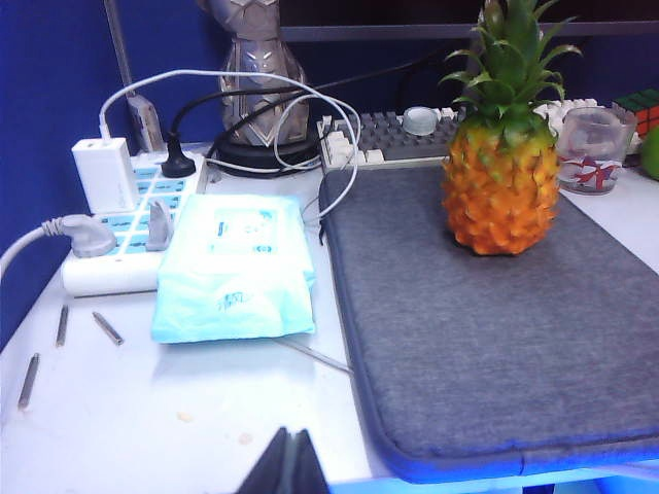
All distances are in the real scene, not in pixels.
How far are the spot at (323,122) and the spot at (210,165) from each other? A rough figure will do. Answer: 0.18 meters
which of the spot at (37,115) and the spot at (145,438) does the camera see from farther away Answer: the spot at (37,115)
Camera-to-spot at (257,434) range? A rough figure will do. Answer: 0.30 meters
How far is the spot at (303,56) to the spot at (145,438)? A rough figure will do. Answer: 0.57 meters
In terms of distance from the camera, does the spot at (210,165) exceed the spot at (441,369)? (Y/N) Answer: Y
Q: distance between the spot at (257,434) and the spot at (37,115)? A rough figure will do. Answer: 0.36 meters
